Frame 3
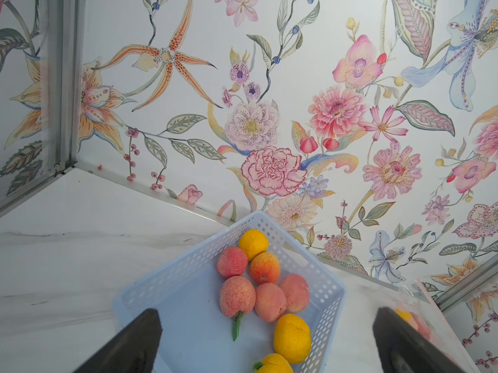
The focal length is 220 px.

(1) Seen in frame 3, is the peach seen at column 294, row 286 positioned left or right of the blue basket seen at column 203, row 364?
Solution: right
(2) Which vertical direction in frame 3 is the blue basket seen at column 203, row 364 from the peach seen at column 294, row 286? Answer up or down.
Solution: down
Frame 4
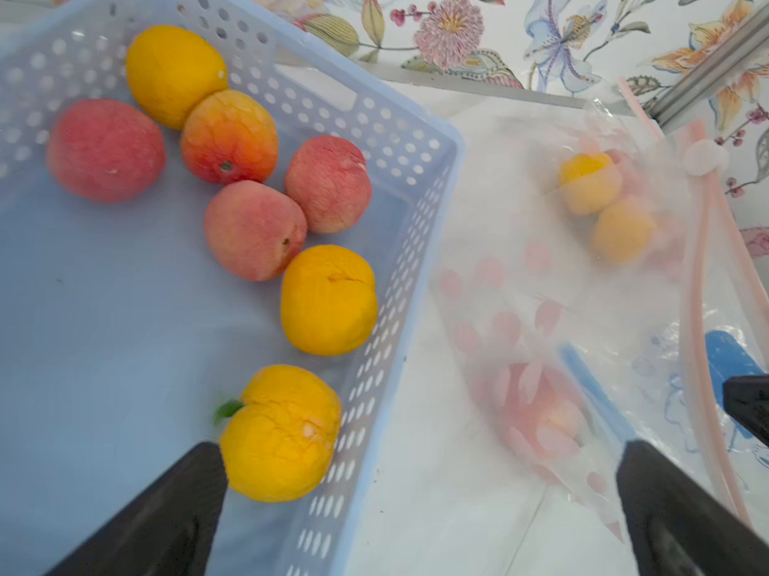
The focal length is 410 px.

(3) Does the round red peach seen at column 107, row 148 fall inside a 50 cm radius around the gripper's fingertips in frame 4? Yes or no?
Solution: yes
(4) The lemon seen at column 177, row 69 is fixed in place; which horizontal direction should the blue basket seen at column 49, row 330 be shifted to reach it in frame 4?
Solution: right
